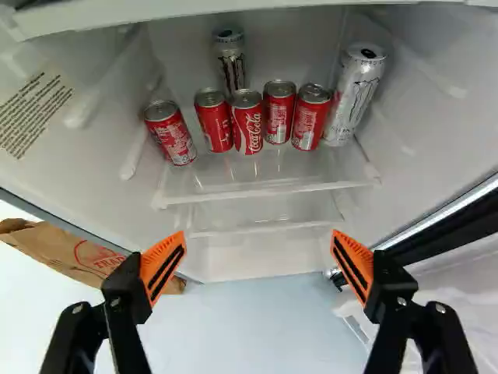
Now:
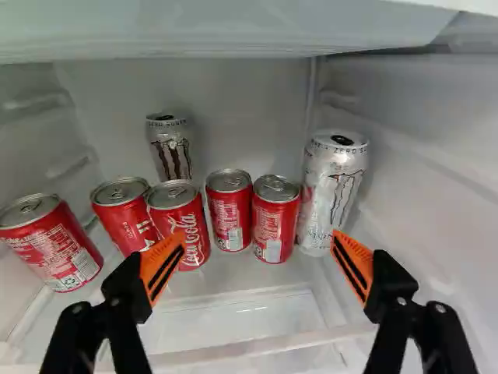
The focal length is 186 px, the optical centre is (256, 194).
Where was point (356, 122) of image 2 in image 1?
[384, 35]
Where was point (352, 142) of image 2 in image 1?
[375, 55]
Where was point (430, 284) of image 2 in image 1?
[403, 152]
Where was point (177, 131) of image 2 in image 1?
[237, 46]
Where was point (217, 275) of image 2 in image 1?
[258, 168]
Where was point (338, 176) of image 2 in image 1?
[360, 82]
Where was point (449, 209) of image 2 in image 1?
[423, 103]
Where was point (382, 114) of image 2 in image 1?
[402, 31]
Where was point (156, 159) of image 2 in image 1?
[218, 71]
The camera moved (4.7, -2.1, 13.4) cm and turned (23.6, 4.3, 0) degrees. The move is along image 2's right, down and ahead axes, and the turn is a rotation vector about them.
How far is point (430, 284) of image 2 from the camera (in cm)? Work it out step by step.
Match in image 1: (403, 152)
Lens distortion: small
Without the rotation = (403, 152) rotated by (-23.6, -4.3, 0) degrees = (381, 230)
Disparity in y = 230 - 284 = -54 px
Pixels from centre = 230 - 194 = 36 px
Depth = (focal length * move down - pixels from centre * move ahead) / disparity = (186 * (-2.1) - 36 * 13.4) / (-54) = (-390.6 - 482.4) / (-54) = -873 / (-54) = 16.2 cm
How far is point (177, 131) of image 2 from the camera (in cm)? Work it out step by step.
Match in image 1: (237, 46)
Lens distortion: small
Without the rotation = (237, 46) rotated by (-23.6, -4.3, 0) degrees = (228, 144)
Disparity in x = 228 - 177 = 51 px
Pixels from centre = 228 - 256 = -28 px
Depth = (focal length * move right - pixels from centre * move ahead) / disparity = (186 * 4.7 - (-28) * 13.4) / 51 = (874.2 - (-375.2)) / 51 = 1249.4 / 51 = 24.5 cm
